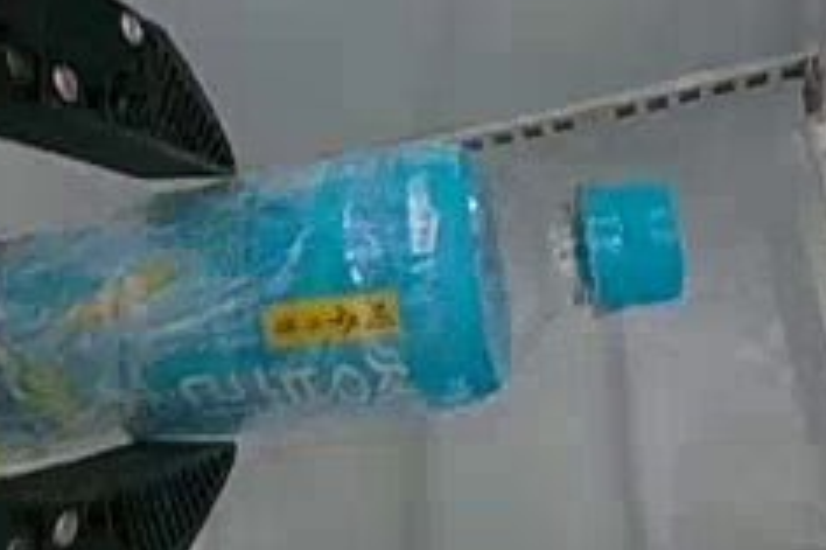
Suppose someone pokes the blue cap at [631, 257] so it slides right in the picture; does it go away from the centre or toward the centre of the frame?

away from the centre

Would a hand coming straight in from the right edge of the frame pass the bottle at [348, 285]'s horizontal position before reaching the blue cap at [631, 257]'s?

no

